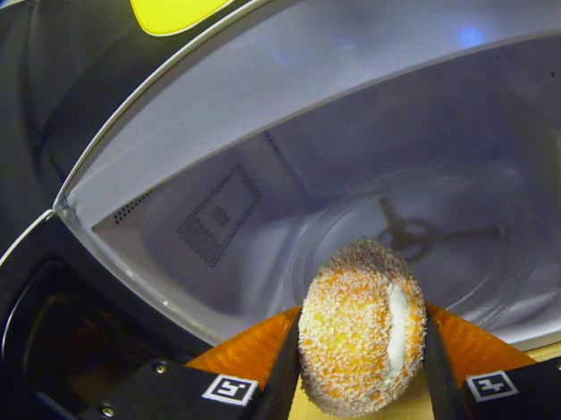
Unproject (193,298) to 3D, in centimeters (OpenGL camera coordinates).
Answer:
(-6.6, -7.2, -19.3)

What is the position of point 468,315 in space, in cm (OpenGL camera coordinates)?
(11.3, -8.1, -14.2)

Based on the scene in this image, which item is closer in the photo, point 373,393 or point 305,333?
point 373,393

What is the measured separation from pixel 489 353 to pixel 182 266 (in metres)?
0.193

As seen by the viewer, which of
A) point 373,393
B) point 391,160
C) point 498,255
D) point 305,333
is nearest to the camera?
point 373,393

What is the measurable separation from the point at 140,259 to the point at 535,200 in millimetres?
299

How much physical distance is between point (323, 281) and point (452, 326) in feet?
0.209

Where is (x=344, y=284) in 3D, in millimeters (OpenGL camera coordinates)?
(27, -39, -122)

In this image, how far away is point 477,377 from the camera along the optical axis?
0.056 metres

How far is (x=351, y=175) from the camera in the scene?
1.175 ft

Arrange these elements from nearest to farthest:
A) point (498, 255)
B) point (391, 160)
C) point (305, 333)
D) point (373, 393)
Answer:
1. point (373, 393)
2. point (305, 333)
3. point (498, 255)
4. point (391, 160)

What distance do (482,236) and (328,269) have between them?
5.50 inches

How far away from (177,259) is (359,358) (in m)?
0.146

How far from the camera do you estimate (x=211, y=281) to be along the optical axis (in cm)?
21.6

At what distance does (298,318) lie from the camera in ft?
0.433

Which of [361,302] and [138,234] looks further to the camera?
[138,234]

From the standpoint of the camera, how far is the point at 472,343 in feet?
0.262

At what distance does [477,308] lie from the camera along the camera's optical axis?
14.1cm

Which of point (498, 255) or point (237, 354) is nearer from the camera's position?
point (237, 354)

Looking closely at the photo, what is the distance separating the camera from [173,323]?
18.2 cm

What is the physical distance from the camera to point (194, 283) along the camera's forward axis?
0.201 metres

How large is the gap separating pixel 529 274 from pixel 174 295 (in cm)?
24.1

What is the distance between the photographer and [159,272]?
0.178 m
